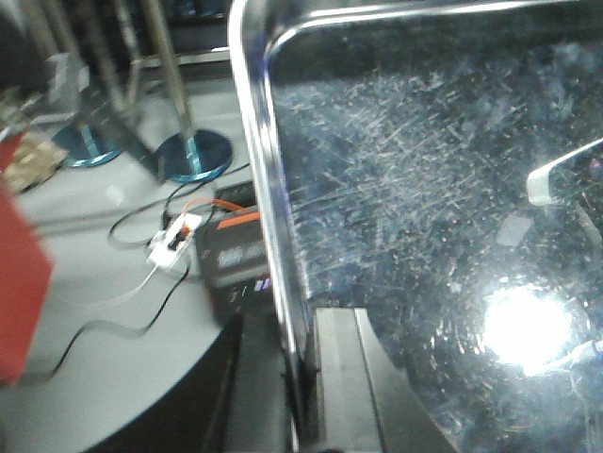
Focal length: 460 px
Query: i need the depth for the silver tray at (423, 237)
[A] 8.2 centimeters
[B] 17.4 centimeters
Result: [B] 17.4 centimeters
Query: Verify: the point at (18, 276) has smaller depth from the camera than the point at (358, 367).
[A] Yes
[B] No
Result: [B] No
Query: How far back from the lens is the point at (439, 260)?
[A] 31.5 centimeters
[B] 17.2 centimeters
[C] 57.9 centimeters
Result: [B] 17.2 centimeters
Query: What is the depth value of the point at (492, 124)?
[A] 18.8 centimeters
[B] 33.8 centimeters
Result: [A] 18.8 centimeters
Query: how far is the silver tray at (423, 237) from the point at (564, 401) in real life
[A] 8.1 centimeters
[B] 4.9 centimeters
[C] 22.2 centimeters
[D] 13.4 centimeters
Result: [A] 8.1 centimeters
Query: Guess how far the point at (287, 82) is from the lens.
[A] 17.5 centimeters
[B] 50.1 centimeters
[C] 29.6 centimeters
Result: [A] 17.5 centimeters
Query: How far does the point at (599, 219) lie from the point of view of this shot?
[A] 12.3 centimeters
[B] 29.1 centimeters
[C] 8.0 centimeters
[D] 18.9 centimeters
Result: [D] 18.9 centimeters
